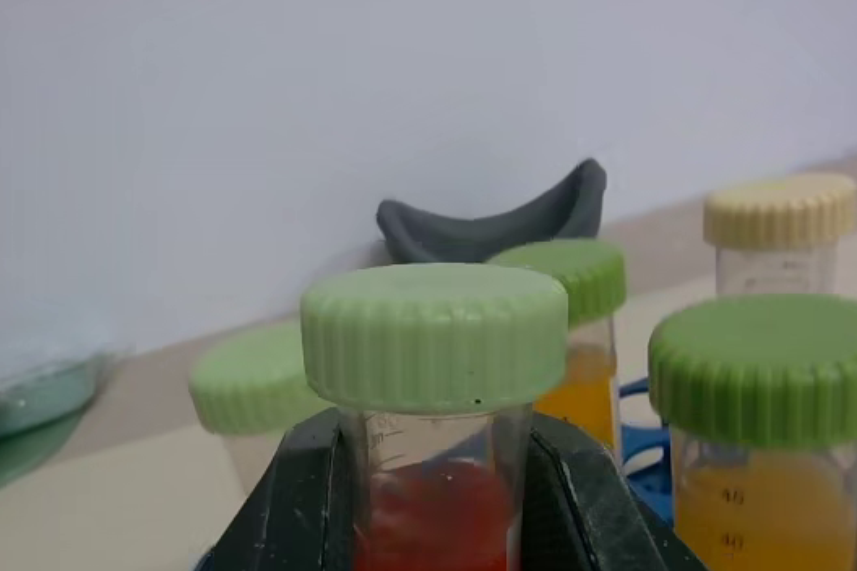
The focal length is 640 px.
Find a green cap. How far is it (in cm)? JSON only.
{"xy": [414, 338], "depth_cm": 6.8}
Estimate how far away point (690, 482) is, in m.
0.113
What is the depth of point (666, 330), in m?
0.113
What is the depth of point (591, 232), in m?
0.487
